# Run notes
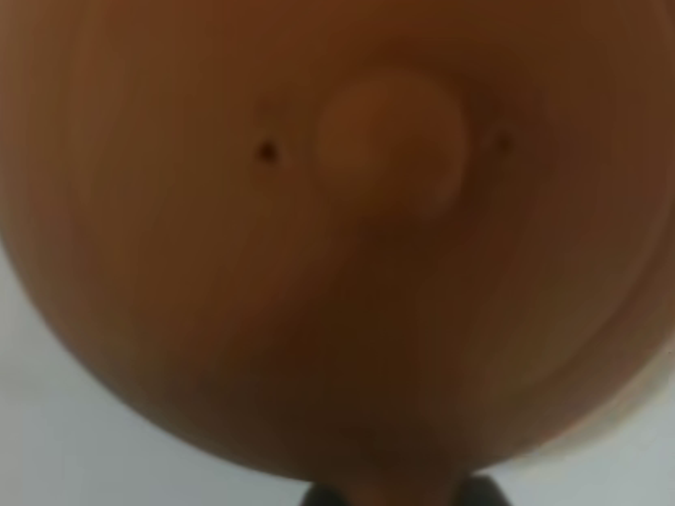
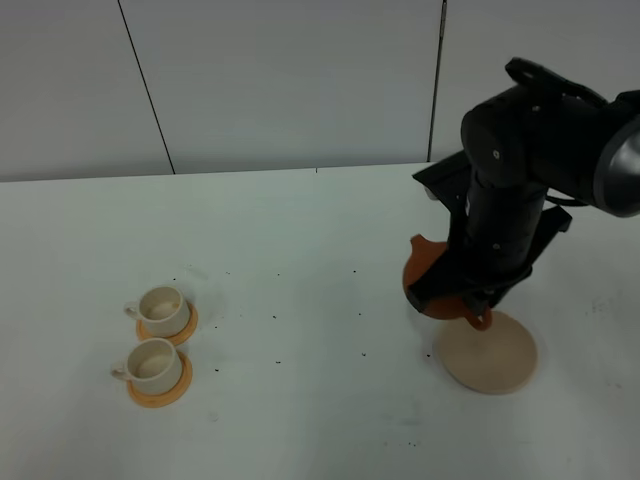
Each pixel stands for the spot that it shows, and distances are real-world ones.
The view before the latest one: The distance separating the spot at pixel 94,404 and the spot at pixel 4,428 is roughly 0.022 m.
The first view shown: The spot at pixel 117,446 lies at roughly 0.235 m from the camera.
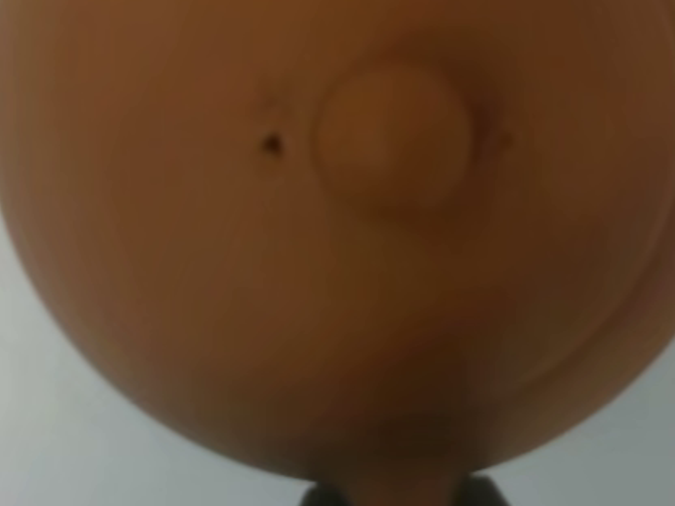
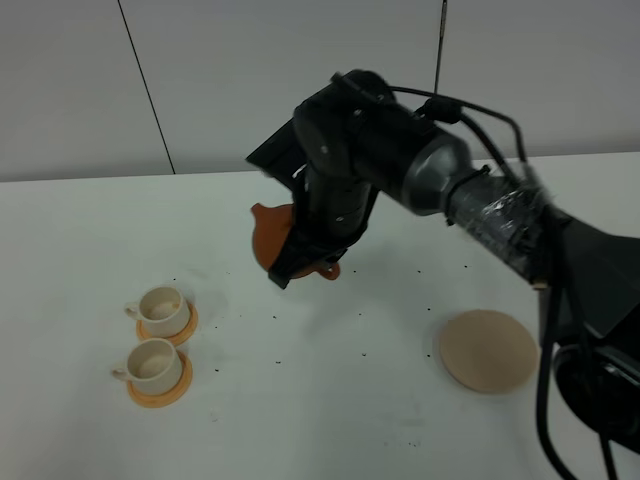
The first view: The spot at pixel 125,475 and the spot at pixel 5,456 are 0.028 m apart.
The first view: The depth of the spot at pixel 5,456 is 0.235 m.
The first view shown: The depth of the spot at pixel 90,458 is 0.236 m.
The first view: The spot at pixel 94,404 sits 0.232 m from the camera.
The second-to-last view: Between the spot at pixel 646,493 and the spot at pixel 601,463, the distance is 0.014 m.
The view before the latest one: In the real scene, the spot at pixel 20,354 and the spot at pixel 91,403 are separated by 0.019 m, point to point.
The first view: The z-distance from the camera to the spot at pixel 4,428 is 0.233 m.
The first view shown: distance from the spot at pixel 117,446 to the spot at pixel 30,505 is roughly 0.027 m
